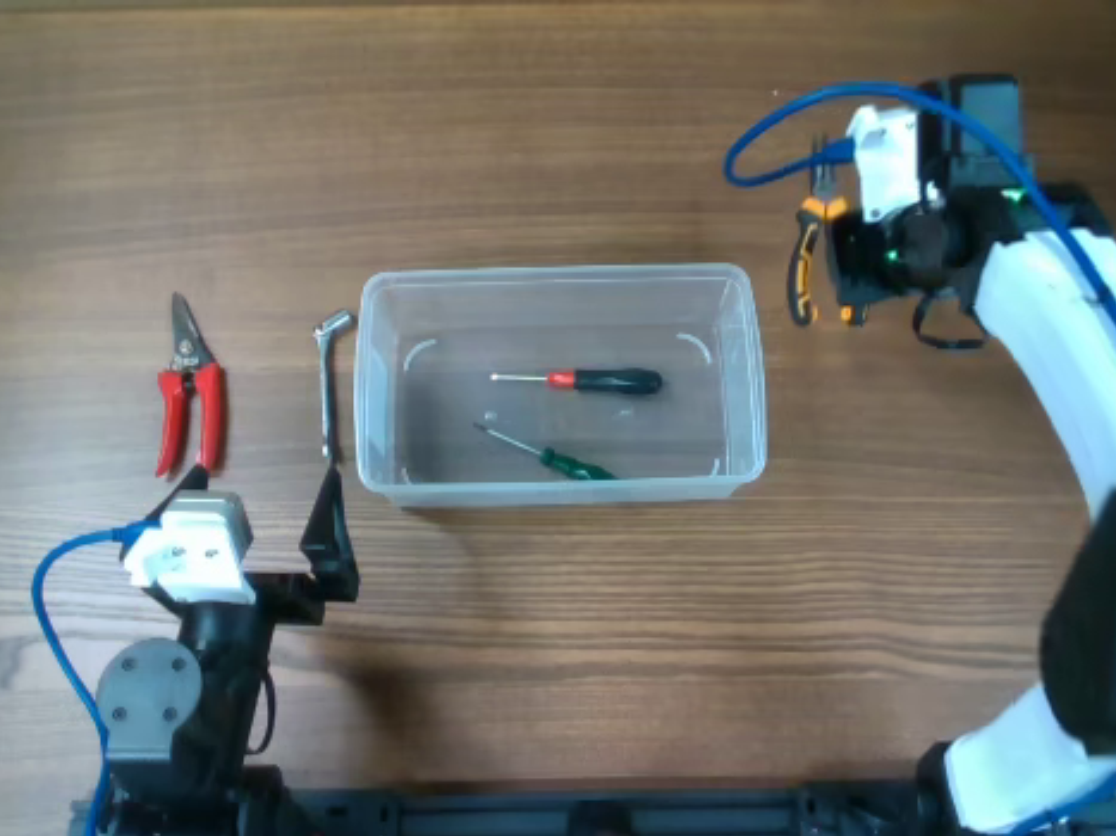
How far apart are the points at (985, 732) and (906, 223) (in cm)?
32.4
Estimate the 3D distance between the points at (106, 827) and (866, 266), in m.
0.61
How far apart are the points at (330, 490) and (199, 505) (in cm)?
10.6
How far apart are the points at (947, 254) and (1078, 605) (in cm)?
21.5
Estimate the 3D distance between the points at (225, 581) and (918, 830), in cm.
47.2
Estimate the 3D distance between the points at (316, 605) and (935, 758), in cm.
41.6
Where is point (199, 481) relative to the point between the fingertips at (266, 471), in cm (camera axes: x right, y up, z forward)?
-4.8, -0.7, 0.5
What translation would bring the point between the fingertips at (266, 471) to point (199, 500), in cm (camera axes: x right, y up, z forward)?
-4.8, -2.0, 0.6
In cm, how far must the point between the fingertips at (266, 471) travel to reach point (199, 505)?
5.4
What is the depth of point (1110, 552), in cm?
45.2
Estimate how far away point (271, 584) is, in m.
0.68
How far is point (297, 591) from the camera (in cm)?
68.2
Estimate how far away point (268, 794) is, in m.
0.69
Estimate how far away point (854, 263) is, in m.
0.77
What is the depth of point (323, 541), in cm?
68.8
